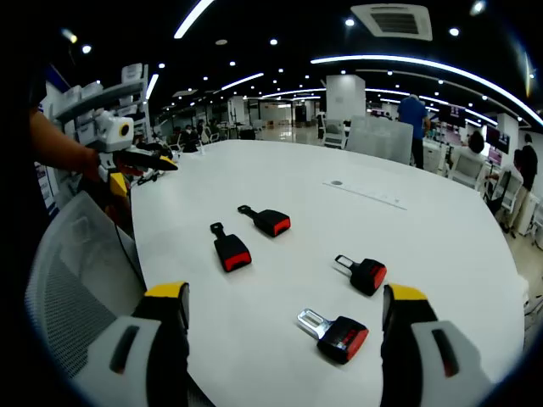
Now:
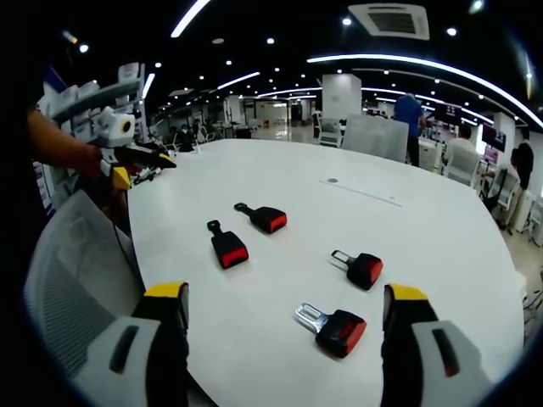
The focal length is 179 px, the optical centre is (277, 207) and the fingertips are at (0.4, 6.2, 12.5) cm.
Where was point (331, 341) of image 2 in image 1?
[332, 348]
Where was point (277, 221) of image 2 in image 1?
[281, 225]
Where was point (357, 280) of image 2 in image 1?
[360, 286]
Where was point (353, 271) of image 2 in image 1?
[356, 277]
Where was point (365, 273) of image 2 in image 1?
[368, 279]
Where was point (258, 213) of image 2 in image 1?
[261, 216]
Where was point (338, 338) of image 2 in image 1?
[339, 345]
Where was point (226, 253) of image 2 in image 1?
[228, 257]
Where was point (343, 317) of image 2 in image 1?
[345, 324]
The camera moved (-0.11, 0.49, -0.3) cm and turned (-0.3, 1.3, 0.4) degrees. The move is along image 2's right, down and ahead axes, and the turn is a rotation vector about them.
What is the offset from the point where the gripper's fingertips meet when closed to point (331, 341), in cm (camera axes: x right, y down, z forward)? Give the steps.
Same point in image 1: (332, 348)
Lens distortion: too large to triangulate
Estimated depth ≈ 14.5 cm
Right of the camera ≈ 5.7 cm
Down from the camera ≈ 14.3 cm
Offset = (right, down, depth) - fingertips = (5.7, 14.3, 14.5) - (0.4, 6.2, 12.5) = (5.3, 8.1, 2.0) cm
Between the fingers? no
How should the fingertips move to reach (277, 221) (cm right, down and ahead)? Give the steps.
Same point in image 1: (281, 225)
Lens distortion: small
Corrected for the turn = (281, 225) rotated by (0.3, -1.3, -0.4) degrees = (277, 224)
Parallax in y = 224 - 221 = 3 px, too small to triangulate
Estimated depth ≈ 36.1 cm
Right of the camera = (x - centre x) * depth / focal length = (277 - 277) * 36.1 / 179 = 0.0 cm
Down from the camera = (y - centre y) * depth / focal length = (221 - 207) * 36.1 / 179 = 2.8 cm
Offset = (right, down, depth) - fingertips = (0.0, 2.8, 36.1) - (0.4, 6.2, 12.5) = (-0.4, -3.4, 23.6) cm
Between the fingers? no
